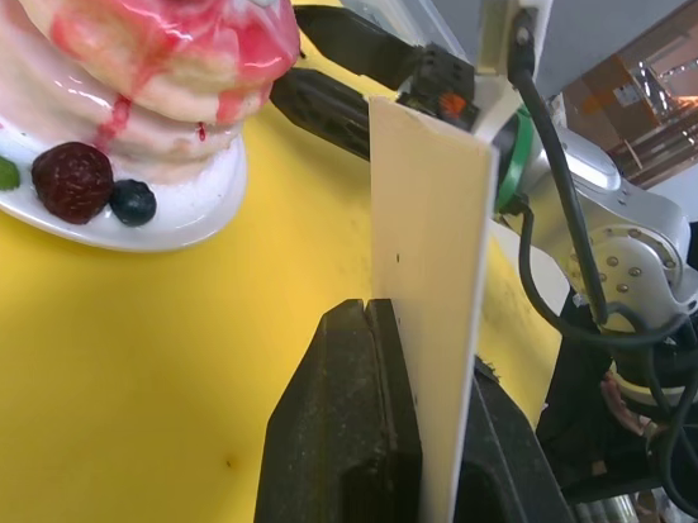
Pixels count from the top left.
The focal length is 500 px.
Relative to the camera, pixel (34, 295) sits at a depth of 13 centimetres.
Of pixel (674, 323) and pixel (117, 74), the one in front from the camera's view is pixel (117, 74).
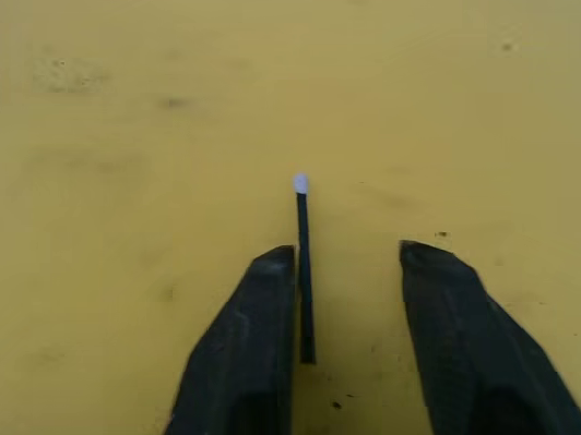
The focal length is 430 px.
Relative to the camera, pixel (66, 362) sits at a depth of 8 centimetres.
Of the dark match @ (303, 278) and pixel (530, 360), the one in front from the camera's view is pixel (530, 360).
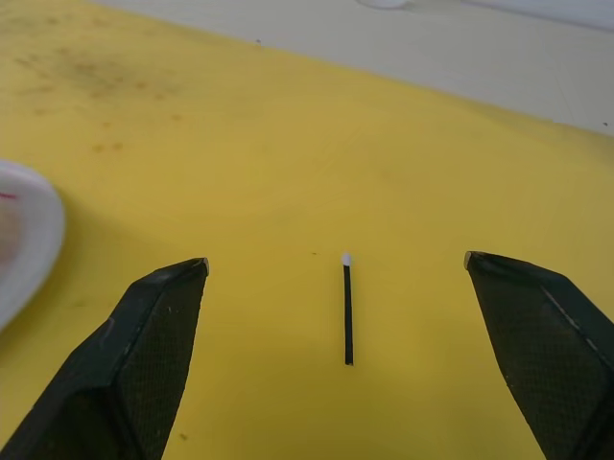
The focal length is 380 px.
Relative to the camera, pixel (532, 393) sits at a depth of 7 centimetres.
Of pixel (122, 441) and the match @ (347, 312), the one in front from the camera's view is pixel (122, 441).
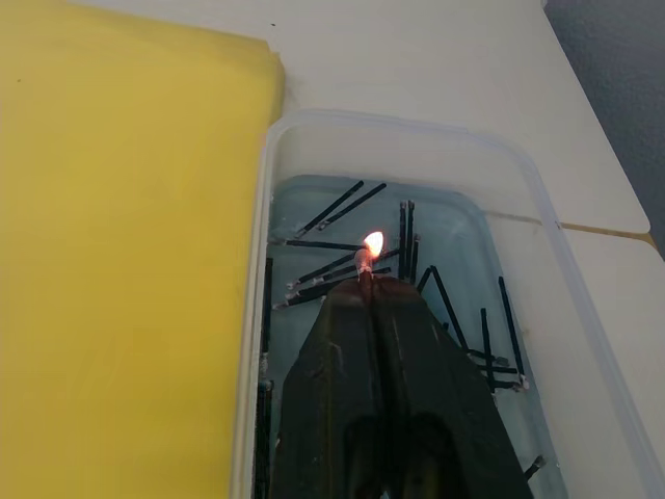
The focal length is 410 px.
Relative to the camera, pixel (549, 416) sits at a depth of 18 centimetres.
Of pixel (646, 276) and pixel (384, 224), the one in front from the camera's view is pixel (384, 224).
